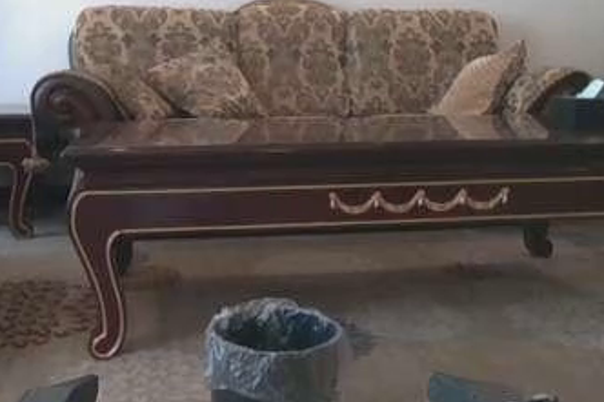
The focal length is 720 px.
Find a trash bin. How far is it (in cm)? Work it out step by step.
Position in the image: (264, 391)
Opposite edges: (208, 375), (337, 373)
Apparent size = sqrt((337 - 208)^2 + (375 - 373)^2) = 129 px
Real size ≈ 20.2 cm
Depth = focal length * real size / apparent size = 720 * 20.2 / 129 = 112.7 cm
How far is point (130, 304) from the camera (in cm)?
210.7
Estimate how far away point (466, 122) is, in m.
2.225
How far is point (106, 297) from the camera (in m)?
1.690
